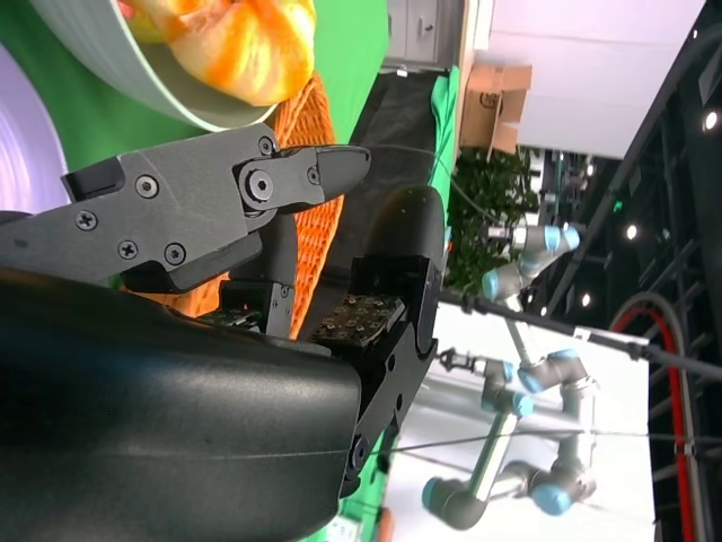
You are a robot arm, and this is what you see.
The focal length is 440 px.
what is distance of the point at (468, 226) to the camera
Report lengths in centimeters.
Approximately 470.1 centimeters
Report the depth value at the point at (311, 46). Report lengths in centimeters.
Approximately 28.1 centimeters
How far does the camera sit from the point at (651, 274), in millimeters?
Approximately 5454 millimeters
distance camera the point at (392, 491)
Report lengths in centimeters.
Approximately 192.2 centimeters
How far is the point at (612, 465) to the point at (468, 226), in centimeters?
Approximately 313.2 centimeters
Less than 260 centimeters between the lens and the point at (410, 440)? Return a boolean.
True
